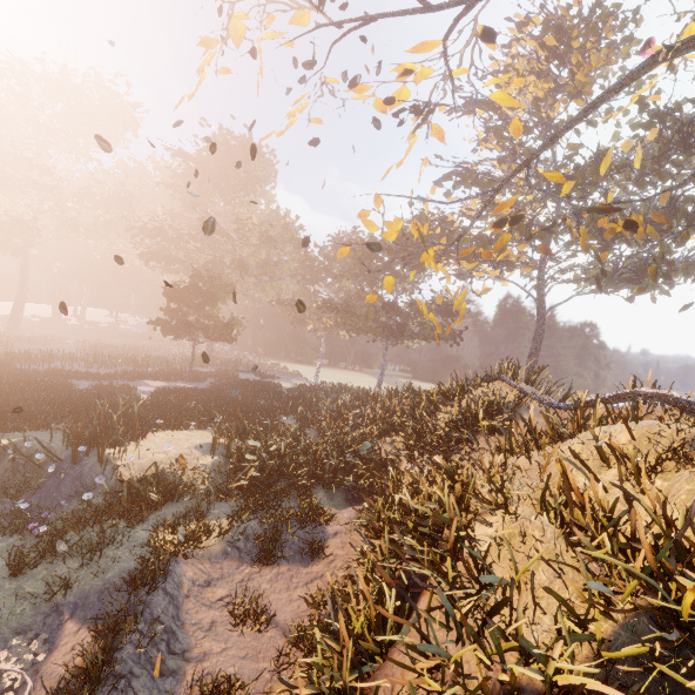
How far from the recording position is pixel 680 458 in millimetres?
7243

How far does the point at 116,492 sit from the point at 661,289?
36538 millimetres

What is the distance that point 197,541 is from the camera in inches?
341

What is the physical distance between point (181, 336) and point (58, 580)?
26225 millimetres

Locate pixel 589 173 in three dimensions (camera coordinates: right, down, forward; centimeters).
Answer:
(1497, -1074, 2395)

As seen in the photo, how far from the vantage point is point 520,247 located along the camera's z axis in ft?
54.7

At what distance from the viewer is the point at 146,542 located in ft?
29.1

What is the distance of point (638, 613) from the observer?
440 cm

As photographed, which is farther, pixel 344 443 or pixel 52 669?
pixel 344 443

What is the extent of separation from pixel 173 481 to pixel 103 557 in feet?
12.0

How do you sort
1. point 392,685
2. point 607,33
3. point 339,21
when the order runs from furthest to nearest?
point 607,33, point 339,21, point 392,685

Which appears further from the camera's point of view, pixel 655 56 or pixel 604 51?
pixel 604 51

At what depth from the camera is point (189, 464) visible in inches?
506

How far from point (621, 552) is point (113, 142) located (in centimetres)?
7060

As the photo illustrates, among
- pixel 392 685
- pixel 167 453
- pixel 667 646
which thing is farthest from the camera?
pixel 167 453

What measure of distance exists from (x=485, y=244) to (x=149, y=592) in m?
28.0

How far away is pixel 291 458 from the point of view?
1363 centimetres

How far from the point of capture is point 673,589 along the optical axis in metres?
4.61

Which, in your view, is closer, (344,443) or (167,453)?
(167,453)

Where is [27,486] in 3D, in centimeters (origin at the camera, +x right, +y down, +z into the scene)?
(-984, 429, 1117)

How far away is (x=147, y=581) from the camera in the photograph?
746 centimetres

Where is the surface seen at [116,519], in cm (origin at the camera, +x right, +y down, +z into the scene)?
(-614, 458, 971)

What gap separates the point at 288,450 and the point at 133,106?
57.3m
